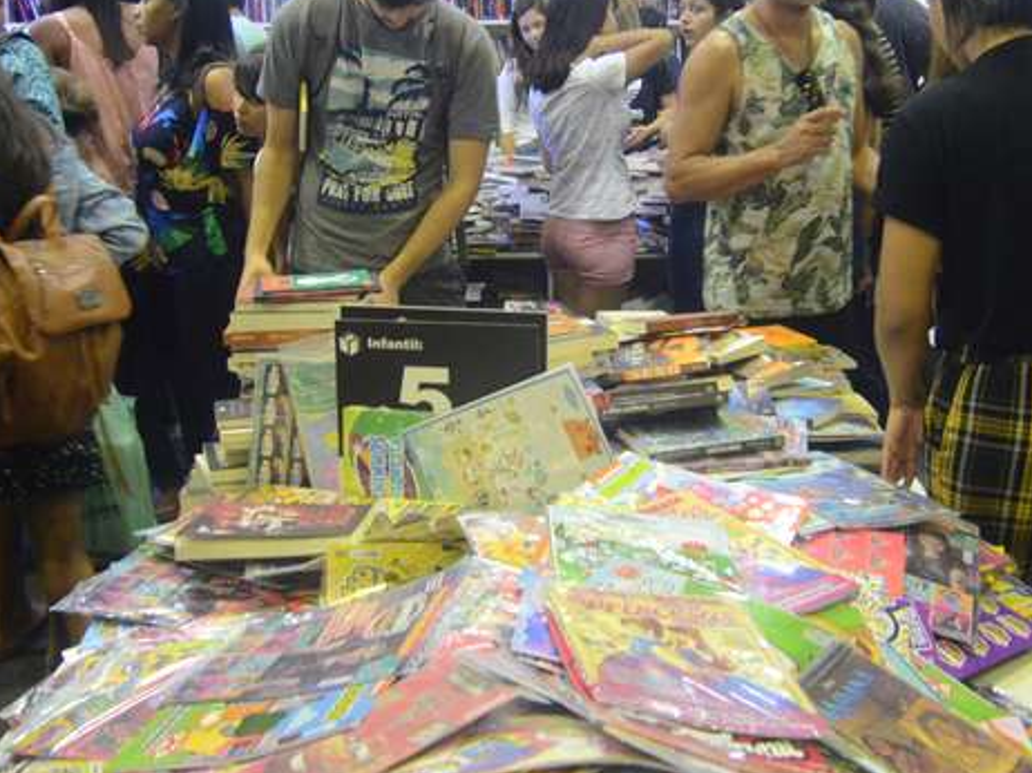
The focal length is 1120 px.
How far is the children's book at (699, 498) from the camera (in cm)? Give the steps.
Edge pixels: (599, 473), (807, 518)
Physical span ≈ 25.2 cm
Span in the image = sqrt((807 - 599)^2 + (518 - 473)^2) = 213 px
Depth = focal length * physical span / span in the image = 1120 * 25.2 / 213 = 132.5 cm
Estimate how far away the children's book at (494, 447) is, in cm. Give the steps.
Edge pixels: (413, 494), (600, 419)
Physical span ≈ 24.2 cm
Span in the image = sqrt((600 - 413)^2 + (494 - 419)^2) = 201 px
Depth = focal length * physical span / span in the image = 1120 * 24.2 / 201 = 134.8 cm
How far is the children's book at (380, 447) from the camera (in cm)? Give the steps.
Edge pixels: (385, 407), (385, 499)
Physical span ≈ 11.5 cm
Span in the image = 499 - 407 = 92 px
Depth = focal length * physical span / span in the image = 1120 * 11.5 / 92 = 140.0 cm
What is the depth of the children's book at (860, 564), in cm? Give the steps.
Edge pixels: (802, 548), (907, 554)
Physical span ≈ 11.7 cm
Span in the image = sqrt((907 - 802)^2 + (554 - 548)^2) = 105 px
Depth = focal length * physical span / span in the image = 1120 * 11.7 / 105 = 124.8 cm
